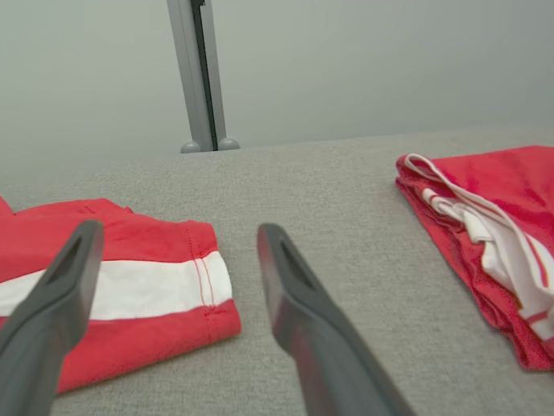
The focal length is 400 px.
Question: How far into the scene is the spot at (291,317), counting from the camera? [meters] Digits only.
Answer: 0.084

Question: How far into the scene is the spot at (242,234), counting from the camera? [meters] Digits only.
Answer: 0.289

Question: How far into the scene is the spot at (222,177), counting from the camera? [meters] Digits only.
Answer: 0.370

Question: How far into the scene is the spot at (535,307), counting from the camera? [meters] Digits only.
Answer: 0.215

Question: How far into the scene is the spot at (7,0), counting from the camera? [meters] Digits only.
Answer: 0.552

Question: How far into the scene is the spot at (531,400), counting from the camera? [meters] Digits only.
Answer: 0.196

